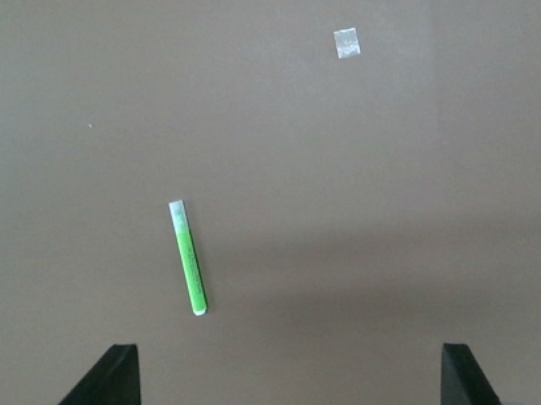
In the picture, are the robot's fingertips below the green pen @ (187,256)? yes
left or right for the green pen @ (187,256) left
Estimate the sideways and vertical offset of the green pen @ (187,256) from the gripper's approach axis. left by 14.4 centimetres, down by 7.9 centimetres
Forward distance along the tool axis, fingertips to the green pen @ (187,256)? 40.4 centimetres
